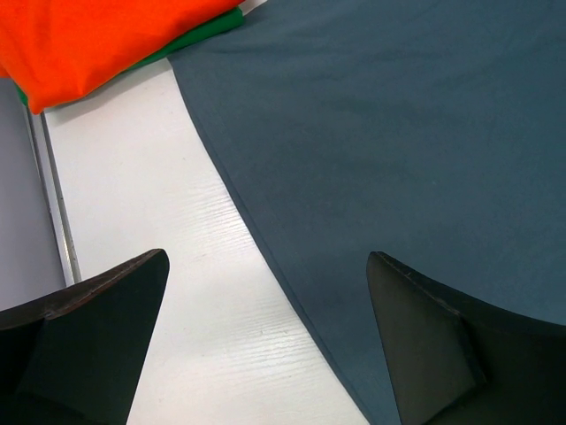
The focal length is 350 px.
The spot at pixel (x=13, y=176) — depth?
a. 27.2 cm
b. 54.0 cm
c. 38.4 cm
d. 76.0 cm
c.
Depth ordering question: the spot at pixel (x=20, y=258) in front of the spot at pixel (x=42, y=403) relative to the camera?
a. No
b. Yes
a.
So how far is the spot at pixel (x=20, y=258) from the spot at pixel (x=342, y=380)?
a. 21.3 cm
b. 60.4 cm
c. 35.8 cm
c.
